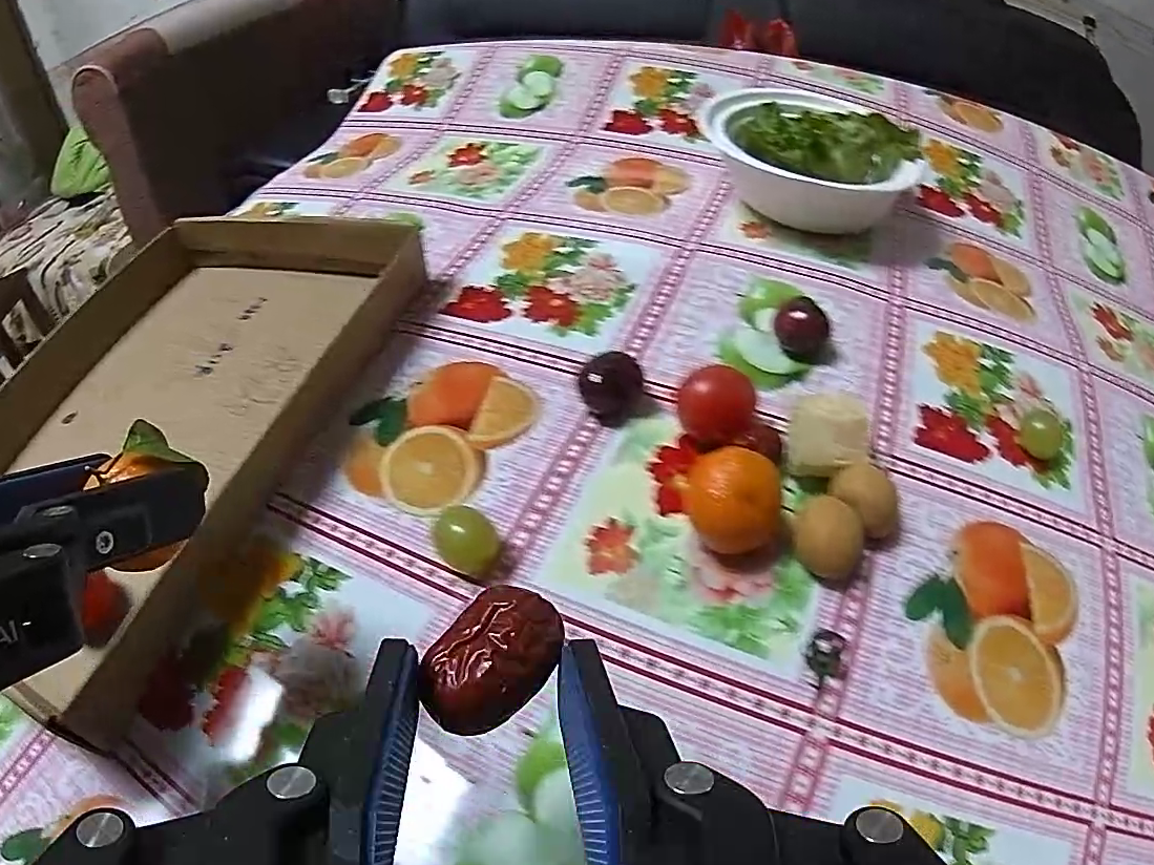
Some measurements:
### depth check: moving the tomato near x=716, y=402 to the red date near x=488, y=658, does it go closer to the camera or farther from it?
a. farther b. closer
b

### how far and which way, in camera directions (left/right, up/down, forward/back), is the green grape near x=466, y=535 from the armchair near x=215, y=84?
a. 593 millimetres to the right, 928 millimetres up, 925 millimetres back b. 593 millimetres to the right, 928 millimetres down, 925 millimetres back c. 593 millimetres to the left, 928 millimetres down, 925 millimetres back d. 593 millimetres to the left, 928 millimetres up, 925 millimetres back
b

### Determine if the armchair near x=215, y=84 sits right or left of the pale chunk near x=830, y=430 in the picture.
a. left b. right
a

